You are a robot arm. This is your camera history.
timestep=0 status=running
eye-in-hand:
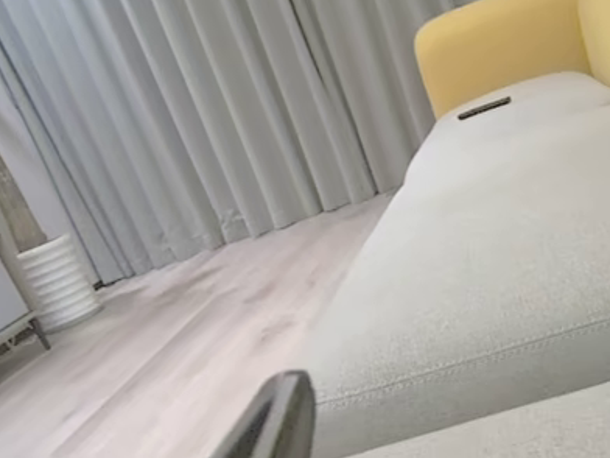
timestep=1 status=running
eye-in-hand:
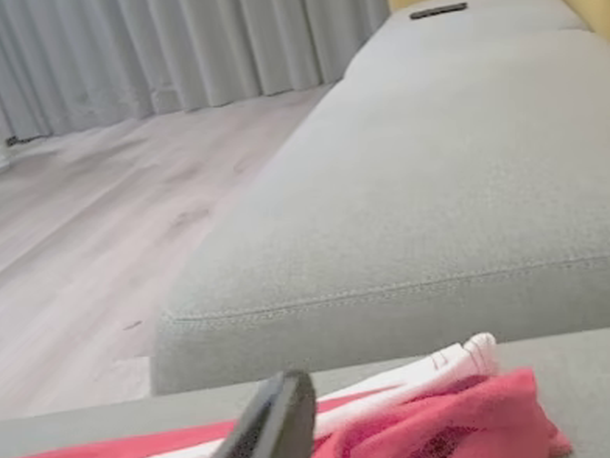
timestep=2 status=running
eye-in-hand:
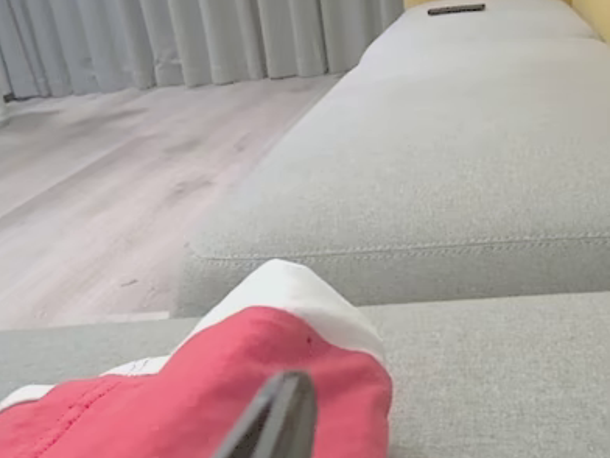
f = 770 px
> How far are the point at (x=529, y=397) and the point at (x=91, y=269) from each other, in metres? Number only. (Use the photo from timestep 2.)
1.50
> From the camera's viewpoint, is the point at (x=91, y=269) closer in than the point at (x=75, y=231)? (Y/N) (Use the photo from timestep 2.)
Y.
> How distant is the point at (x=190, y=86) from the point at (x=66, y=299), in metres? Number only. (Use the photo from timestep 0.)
1.19
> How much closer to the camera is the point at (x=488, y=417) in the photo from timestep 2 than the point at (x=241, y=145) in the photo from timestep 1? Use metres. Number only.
2.64
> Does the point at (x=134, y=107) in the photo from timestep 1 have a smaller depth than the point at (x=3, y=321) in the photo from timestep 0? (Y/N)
N.
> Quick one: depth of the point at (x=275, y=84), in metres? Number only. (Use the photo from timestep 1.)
3.89
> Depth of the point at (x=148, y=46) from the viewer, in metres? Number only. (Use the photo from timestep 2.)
4.00
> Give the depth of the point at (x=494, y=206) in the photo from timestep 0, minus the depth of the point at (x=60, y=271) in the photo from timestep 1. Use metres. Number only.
-1.06
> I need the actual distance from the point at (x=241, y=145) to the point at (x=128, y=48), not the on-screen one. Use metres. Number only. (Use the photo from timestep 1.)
1.29
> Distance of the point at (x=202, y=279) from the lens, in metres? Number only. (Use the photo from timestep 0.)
3.47
